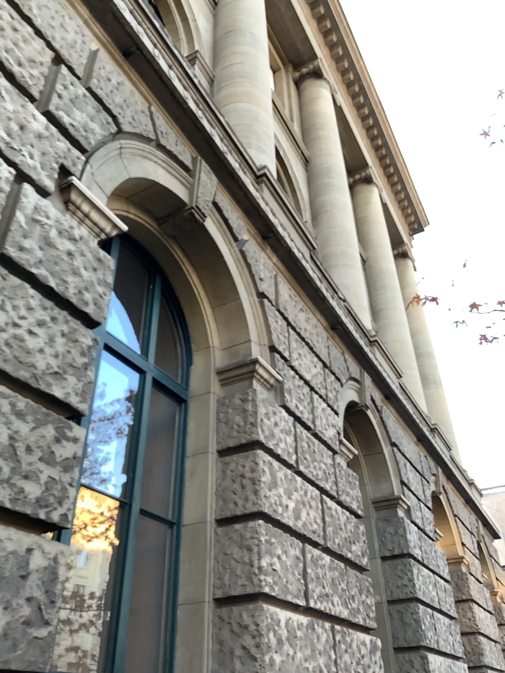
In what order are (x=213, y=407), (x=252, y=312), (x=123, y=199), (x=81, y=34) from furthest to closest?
(x=252, y=312) → (x=213, y=407) → (x=123, y=199) → (x=81, y=34)

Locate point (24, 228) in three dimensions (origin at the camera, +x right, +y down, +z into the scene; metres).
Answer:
(-1.03, -0.46, 2.55)

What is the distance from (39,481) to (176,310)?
2.70 metres

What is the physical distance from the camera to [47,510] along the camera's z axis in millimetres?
2234

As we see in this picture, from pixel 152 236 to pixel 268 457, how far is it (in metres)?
1.96

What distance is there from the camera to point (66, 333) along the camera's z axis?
261 cm

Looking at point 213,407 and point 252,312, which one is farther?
point 252,312

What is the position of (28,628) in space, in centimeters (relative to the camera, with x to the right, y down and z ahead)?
(-79, 106, 200)

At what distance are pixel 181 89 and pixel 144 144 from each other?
80 centimetres

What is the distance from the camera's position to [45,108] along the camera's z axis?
3020 mm

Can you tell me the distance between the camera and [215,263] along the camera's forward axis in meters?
4.77

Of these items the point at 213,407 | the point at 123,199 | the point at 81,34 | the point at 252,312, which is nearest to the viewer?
the point at 81,34

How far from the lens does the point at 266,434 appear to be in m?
4.43

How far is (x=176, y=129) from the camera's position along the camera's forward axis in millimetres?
4422

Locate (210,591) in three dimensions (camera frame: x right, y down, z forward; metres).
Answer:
(-0.27, 1.69, 3.65)

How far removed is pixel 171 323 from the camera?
4672 millimetres

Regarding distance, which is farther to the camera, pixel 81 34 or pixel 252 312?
pixel 252 312

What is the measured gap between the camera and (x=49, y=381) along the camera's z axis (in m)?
2.43

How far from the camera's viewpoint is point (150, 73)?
416 centimetres

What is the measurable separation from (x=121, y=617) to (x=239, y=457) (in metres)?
1.32

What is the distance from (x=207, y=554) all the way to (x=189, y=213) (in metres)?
2.57

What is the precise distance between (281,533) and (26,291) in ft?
8.55
